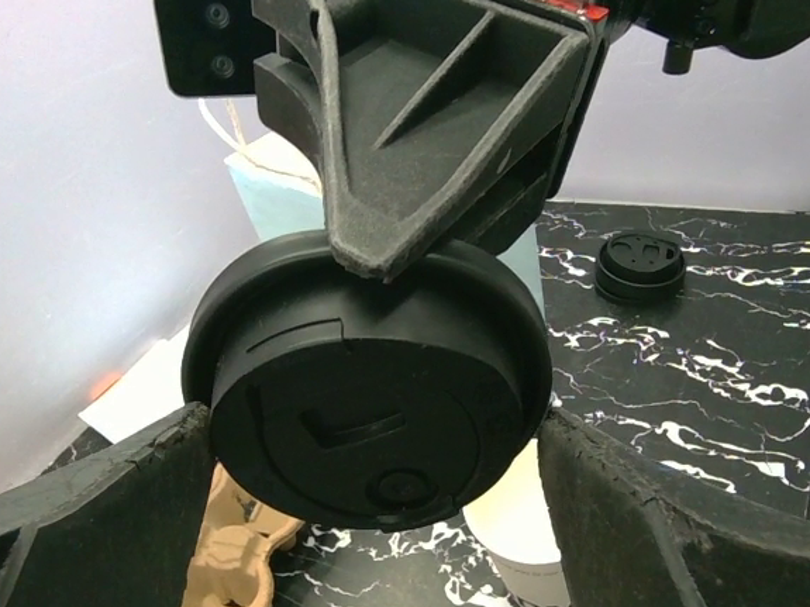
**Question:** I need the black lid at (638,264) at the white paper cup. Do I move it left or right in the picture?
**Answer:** left

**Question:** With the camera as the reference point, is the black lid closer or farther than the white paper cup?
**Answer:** farther

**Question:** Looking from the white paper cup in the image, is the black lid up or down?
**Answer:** up

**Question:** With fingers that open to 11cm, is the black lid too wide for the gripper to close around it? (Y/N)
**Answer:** N

